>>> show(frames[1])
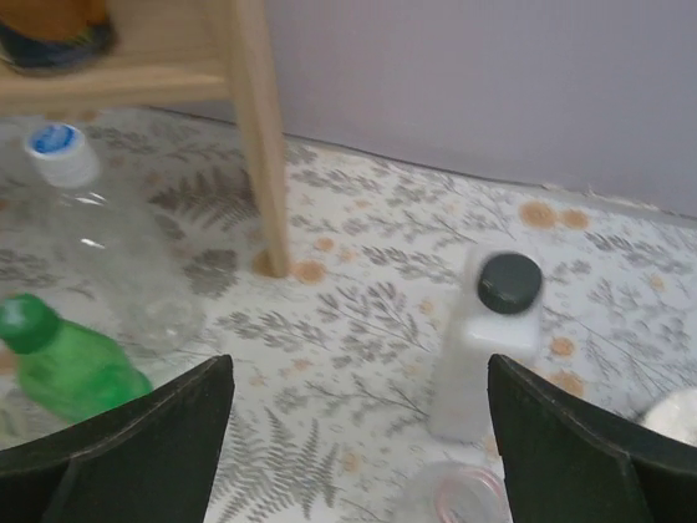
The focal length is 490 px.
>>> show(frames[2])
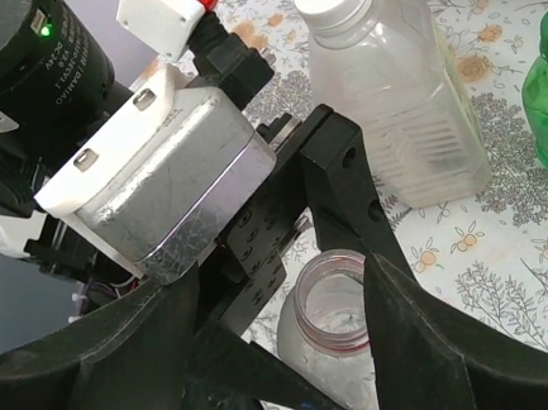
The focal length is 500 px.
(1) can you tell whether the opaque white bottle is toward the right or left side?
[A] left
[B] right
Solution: [B] right
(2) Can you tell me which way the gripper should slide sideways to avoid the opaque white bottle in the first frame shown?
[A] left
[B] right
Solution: [A] left
